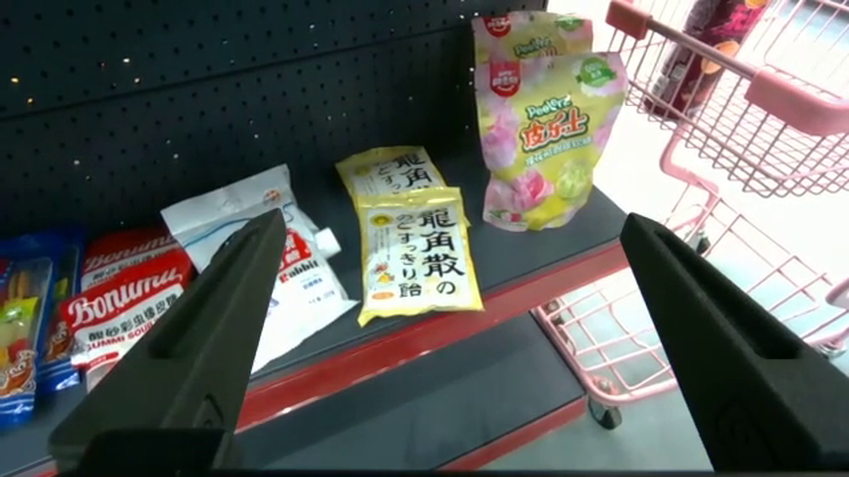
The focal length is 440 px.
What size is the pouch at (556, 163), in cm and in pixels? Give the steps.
Real size ≈ 19.7 cm
Opposite edges: (549, 57), (561, 224)
Size in pixels = √((561 − 549)² + (224 − 57)²) = 167 px
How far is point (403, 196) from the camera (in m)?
0.562
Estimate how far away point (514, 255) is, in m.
0.526
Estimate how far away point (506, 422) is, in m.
0.772
